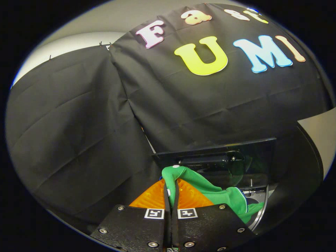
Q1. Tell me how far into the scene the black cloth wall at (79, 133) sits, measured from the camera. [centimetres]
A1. 53.1

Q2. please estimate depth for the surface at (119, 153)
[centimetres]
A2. 68.5

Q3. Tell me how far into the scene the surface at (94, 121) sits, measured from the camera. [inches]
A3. 24.4

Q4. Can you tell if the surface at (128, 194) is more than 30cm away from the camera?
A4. yes

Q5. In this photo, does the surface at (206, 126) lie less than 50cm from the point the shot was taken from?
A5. no

